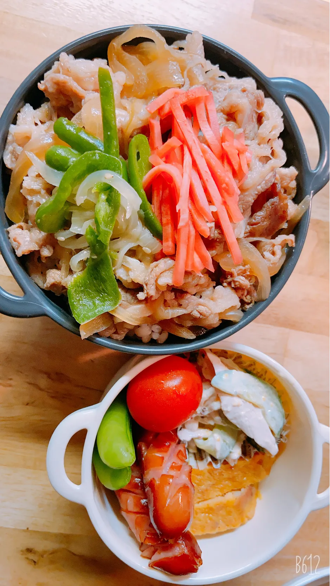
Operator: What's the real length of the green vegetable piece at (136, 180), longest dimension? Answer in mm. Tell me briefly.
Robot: The object referred to as the green vegetable piece at (136, 180) is roughly 38 mm long.
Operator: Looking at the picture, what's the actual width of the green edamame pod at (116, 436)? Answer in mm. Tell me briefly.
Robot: To fit around the green edamame pod at (116, 436), the fingers should spread 14 mm.
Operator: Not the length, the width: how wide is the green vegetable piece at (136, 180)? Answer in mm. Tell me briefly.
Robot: To grasp the green vegetable piece at (136, 180), the gripper must open about 9 mm.
